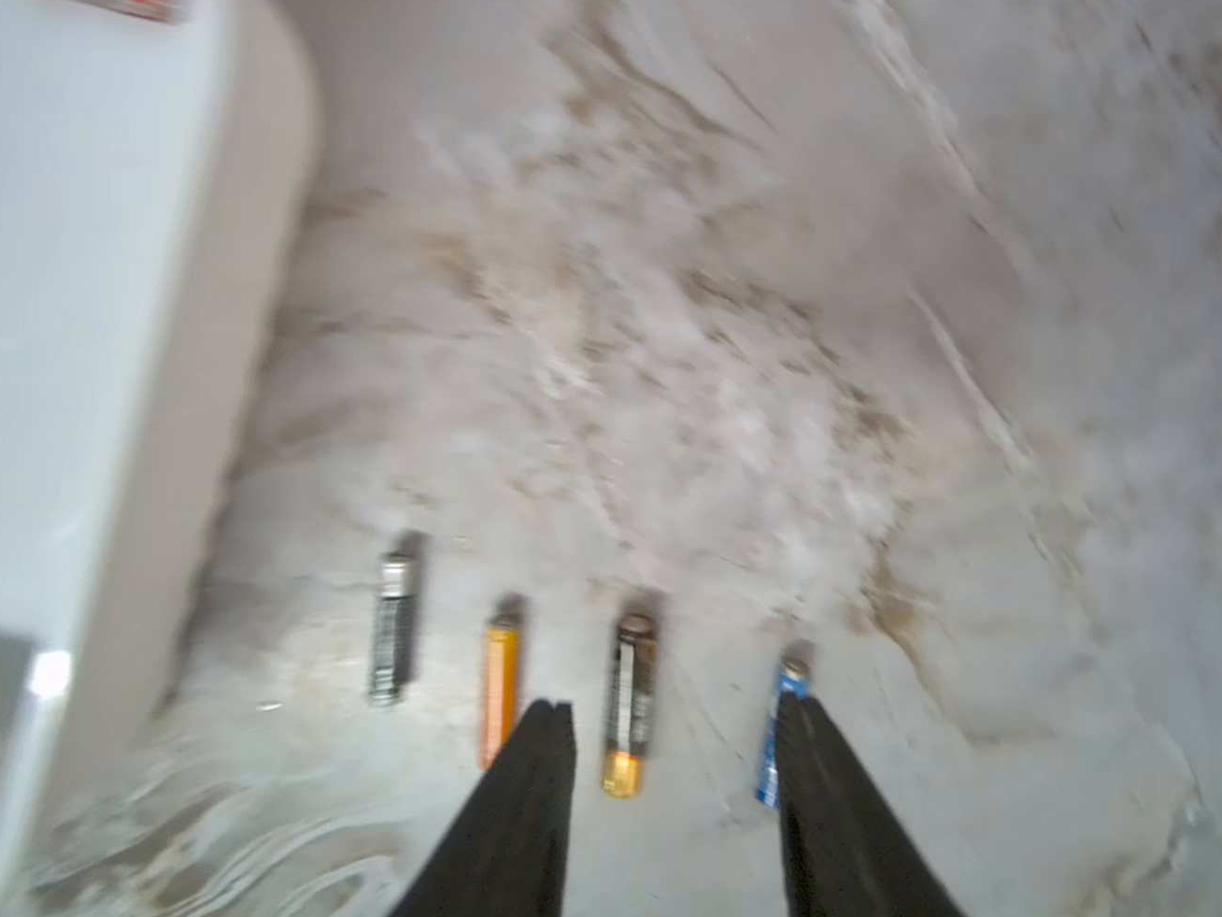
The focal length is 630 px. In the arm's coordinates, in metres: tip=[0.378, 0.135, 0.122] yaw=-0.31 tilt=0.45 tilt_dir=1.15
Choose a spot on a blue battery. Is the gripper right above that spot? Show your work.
Blue battery: at (792, 673)
Where the gripper would land: (662, 535)
Offset right in the image ≈ 0.043 m
Offset up in the image ≈ -0.044 m
Image right, in the arm's axes = (cos(yaw), sin(yaw)) = (cos(-0.31), sin(-0.31)) = (0.952, -0.305)
Image up, in the arm's axes = (-sin(yaw), cos(yaw)) = (0.305, 0.952)
Move = offset right · image right + offset up · image up = 0.043 · (0.952, -0.305) + (-0.044) · (0.305, 0.952) = (0.028, -0.055) m
New position = tip + move = (0.378, 0.135) + (0.028, -0.055) = (0.406, 0.080) m
Distance to move = √(0.028² + (-0.055)²) = 0.062 m
Lined up (within 0.02 m)? 0.062 ≥ 0.02, so no
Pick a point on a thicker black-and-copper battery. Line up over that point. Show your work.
Thicker black-and-copper battery: at (636, 635)
Where the gripper would land: (662, 535)
Offset right in the image ≈ -0.008 m
Offset up in the image ≈ -0.028 m
Image right, in the arm's axes = (cos(yaw), sin(yaw)) = (cos(-0.31), sin(-0.31)) = (0.952, -0.305)
Image up, in the arm's axes = (-sin(yaw), cos(yaw)) = (0.305, 0.952)
Move = offset right · image right + offset up · image up = -0.008 · (0.952, -0.305) + (-0.028) · (0.305, 0.952) = (-0.016, -0.024) m
New position = tip + move = (0.378, 0.135) + (-0.016, -0.024) = (0.362, 0.111) m
Distance to move = √((-0.016)² + (-0.024)²) = 0.029 m
Lined up already (within 0.02 m)? 0.029 ≥ 0.02, so no
